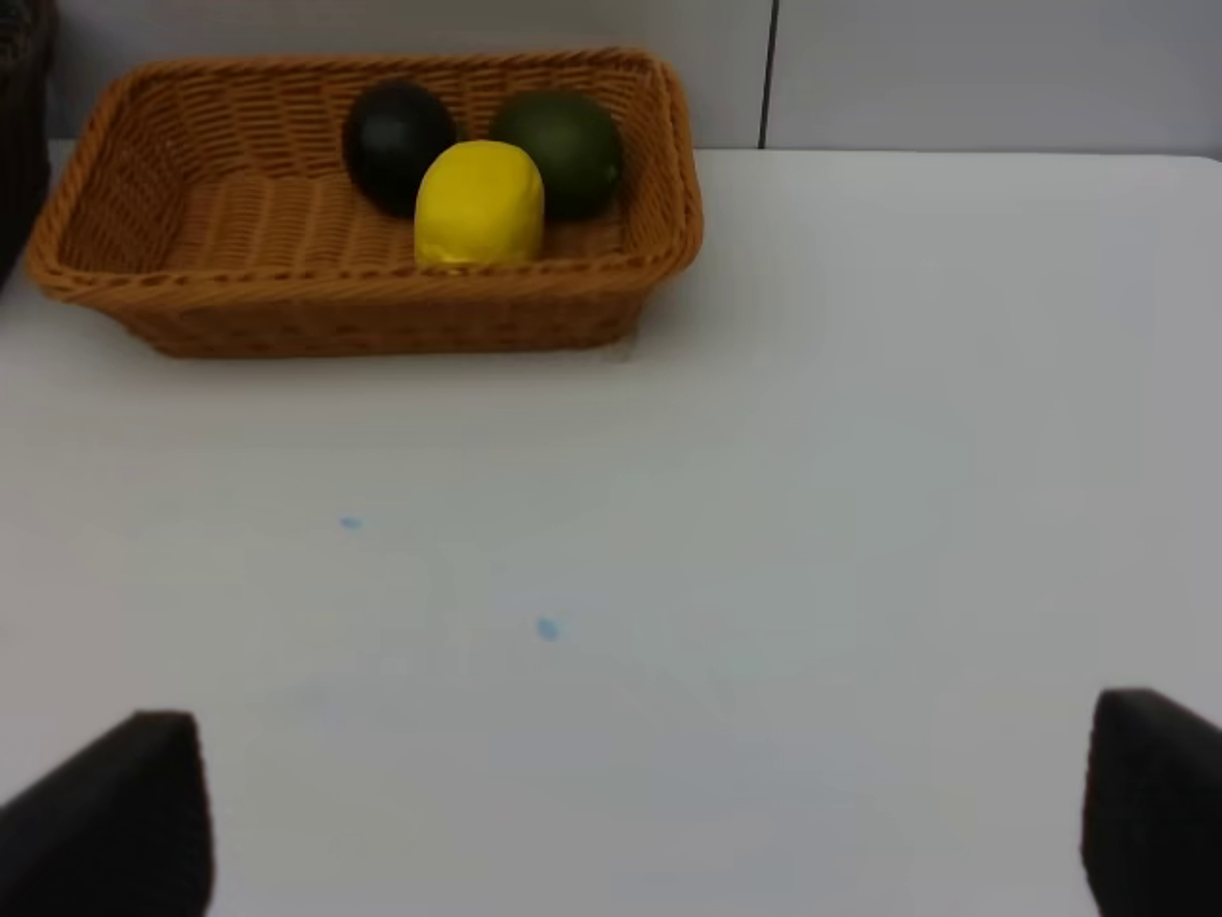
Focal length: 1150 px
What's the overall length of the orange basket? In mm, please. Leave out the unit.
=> 291
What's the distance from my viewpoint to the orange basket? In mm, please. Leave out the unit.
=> 505
